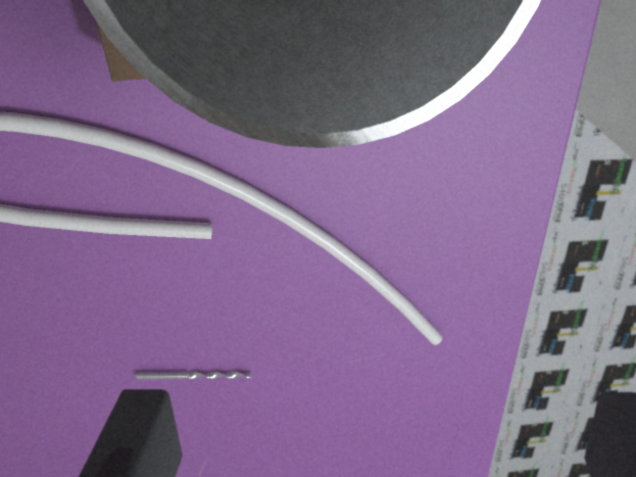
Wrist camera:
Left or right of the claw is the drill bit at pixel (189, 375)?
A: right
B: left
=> B
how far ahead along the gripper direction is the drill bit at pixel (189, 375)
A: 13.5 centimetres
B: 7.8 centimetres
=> A
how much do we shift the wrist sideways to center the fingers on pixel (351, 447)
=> 1.7 centimetres left.
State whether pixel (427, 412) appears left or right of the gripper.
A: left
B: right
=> B
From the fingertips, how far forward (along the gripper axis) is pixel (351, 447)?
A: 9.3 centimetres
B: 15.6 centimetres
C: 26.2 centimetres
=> B
